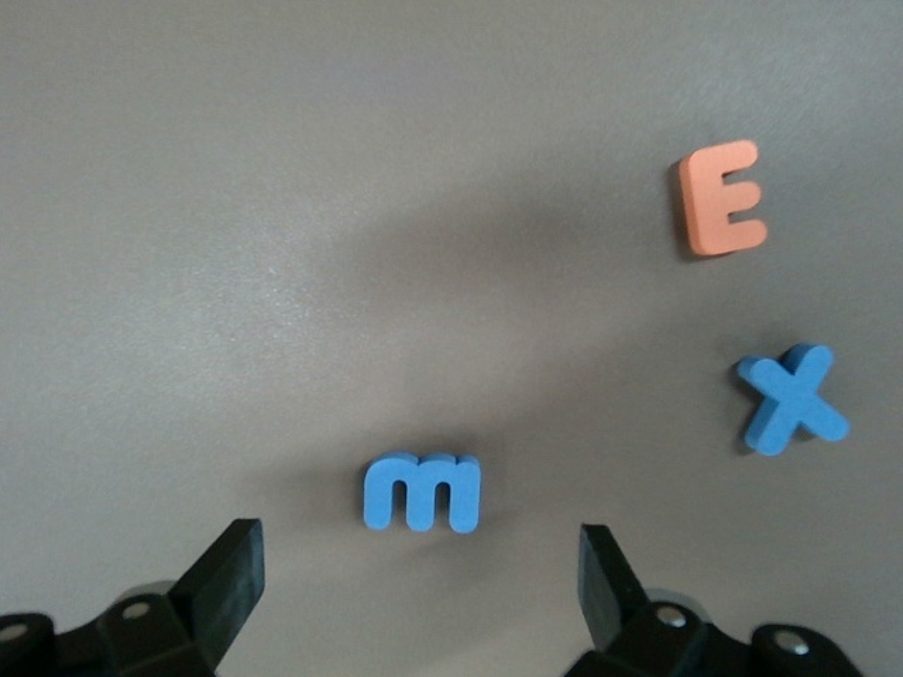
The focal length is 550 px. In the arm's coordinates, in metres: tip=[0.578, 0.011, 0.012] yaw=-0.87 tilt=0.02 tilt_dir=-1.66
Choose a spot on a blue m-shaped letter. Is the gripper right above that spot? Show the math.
Blue m-shaped letter: pixel (431, 471)
Going straight down, the gripper lands at: (423, 534)
Gap right in the picture ~ 0.003 m
Gap up in the picture ~ 0.021 m
Picture right, in the arm's axes = (cos(yaw), sin(yaw)) = (cos(-0.87), sin(-0.87)) = (0.645, -0.764)
Picture up, in the arm's axes = (-sin(yaw), cos(yaw)) = (0.764, 0.645)
Move = gap right * picture right + gap up * picture up = 0.003 * (0.645, -0.764) + 0.021 * (0.764, 0.645) = (0.018, 0.011) m
New position = tip + move = (0.578, 0.011) + (0.018, 0.011) = (0.596, 0.022) m
Distance to move = sqrt(0.018**2 + 0.011**2) = 0.021 m
Lined up (within 0.02 m)? 0.021 >= 0.02, so no
